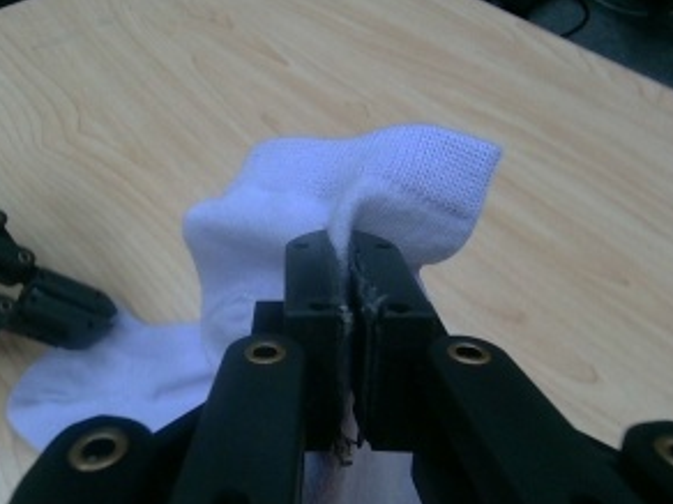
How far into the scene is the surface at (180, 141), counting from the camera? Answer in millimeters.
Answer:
331 millimeters.
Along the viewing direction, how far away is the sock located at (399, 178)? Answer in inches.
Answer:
4.2 inches.
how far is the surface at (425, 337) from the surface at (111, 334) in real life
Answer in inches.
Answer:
8.1 inches.
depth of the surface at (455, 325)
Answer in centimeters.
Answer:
26.5 centimeters.
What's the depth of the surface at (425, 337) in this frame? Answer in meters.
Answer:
0.076 meters.
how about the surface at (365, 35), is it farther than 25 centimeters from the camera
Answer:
Yes.
